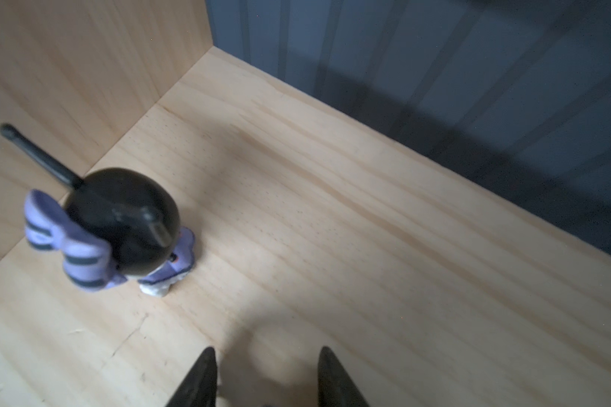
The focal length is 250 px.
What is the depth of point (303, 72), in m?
0.33
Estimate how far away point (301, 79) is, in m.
0.34
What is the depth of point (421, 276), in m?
0.11
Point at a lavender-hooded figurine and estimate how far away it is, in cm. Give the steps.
Location: (115, 231)
Endpoints: (67, 274), (107, 168)
Size in pixels = √((107 − 67)² + (274 − 168)²) = 113 px
True size ≈ 3.1 cm
Depth = focal length × true size / size in pixels = 250 × 3.1 / 113 = 6.9 cm
